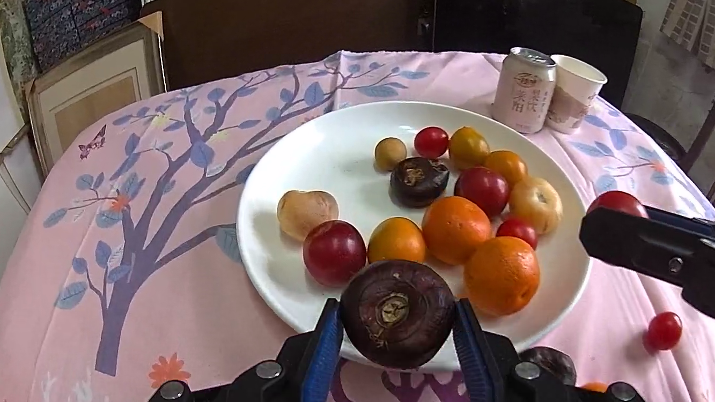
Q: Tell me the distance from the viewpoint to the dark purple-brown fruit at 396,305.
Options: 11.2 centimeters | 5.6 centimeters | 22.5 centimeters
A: 11.2 centimeters
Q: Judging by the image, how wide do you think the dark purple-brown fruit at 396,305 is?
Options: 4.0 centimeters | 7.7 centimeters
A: 4.0 centimeters
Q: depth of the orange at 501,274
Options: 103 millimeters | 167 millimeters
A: 167 millimeters
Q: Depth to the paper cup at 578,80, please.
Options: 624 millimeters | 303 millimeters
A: 303 millimeters
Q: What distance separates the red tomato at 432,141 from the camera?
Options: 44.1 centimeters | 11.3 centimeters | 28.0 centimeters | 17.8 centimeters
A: 28.0 centimeters
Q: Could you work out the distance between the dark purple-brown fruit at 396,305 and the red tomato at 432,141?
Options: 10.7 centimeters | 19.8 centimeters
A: 19.8 centimeters
